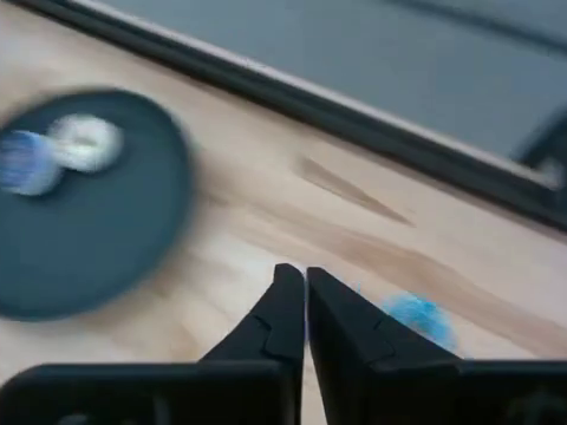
Say the depth of the point at (251, 108). Report lengths in centimeters.
34.3 centimeters, roughly.

Quick sanity check: the point at (194, 151) more than 18 centimeters out from the camera? Write 1 for yes and 0 for no.
1

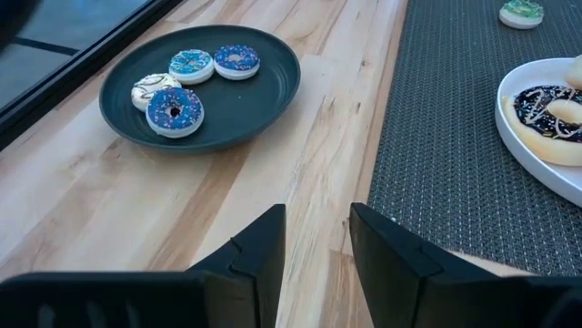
Say the depth of the point at (317, 279). Report lengths in centimeters.
19.4 centimeters, roughly.

Quick sanity check: the point at (217, 264) more than 3 centimeters out from the camera? Write 1 for yes and 0 for no.
1

